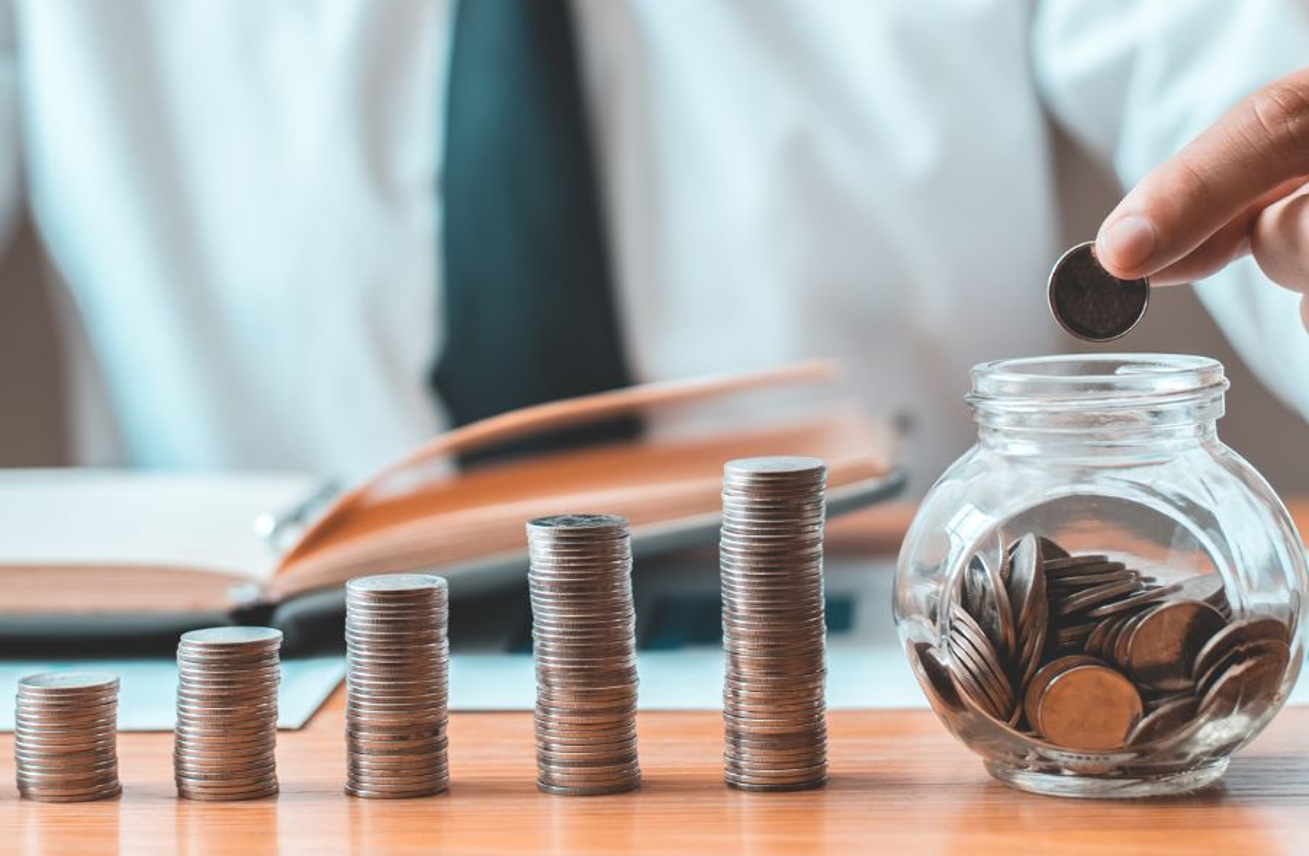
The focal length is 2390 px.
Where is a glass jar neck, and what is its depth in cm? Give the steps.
Position in the image: (1096, 404)
Edge pixels: (974, 406), (1221, 398)
Apparent span = √((1221 - 974)² + (406 - 398)²) = 247 px
Actual span ≈ 5.1 cm
Distance = focal length · actual span / apparent span = 2390 · 5.1 / 247 = 49.3 cm
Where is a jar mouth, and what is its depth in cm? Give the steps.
Position in the image: (1096, 383)
Edge pixels: (974, 386), (1227, 380)
Apparent span = √((1227 - 974)² + (386 - 380)²) = 253 px
Actual span ≈ 5.2 cm
Distance = focal length · actual span / apparent span = 2390 · 5.2 / 253 = 49.1 cm
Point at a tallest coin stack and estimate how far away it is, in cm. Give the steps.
Position in the image: (774, 623)
Edge pixels: (774, 457), (777, 788)
Apparent span = √((777 - 774)² + (788 - 457)²) = 331 px
Actual span ≈ 6.9 cm
Distance = focal length · actual span / apparent span = 2390 · 6.9 / 331 = 49.8 cm
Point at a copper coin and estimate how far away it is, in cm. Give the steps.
Position in the image: (1089, 708)
Edge pixels: (1036, 714), (1141, 704)
Apparent span = √((1141 - 1036)² + (714 - 704)²) = 105 px
Actual span ≈ 2.1 cm
Distance = focal length · actual span / apparent span = 2390 · 2.1 / 105 = 47.8 cm
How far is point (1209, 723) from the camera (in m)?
0.476
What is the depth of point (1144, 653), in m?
0.468
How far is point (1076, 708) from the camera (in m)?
0.471
